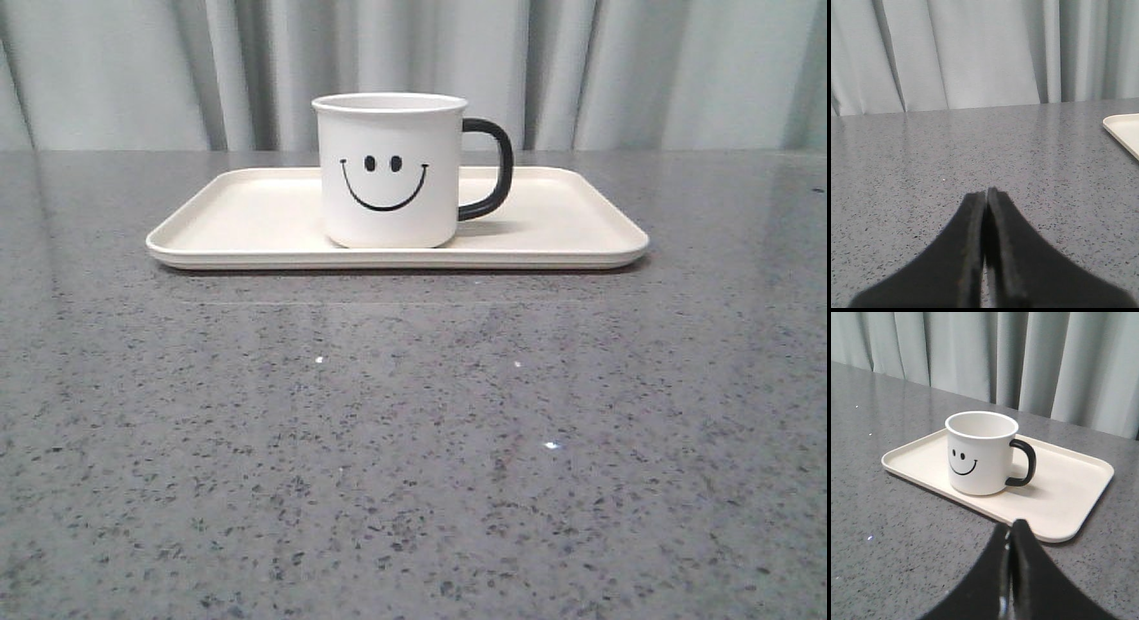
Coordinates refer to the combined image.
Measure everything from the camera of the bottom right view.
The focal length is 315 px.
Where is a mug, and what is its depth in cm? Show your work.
Location: (980, 453)
Edge pixels: (947, 455), (1034, 450)
Size in pixels = √((1034 − 947)² + (455 − 450)²) = 87 px
Physical size ≈ 11.0 cm
Depth = focal length × physical size ÷ size in pixels = 315 × 11.0 ÷ 87 = 39.8 cm
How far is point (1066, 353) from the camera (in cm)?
63.8
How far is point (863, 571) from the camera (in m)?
0.297
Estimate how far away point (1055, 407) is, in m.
0.705
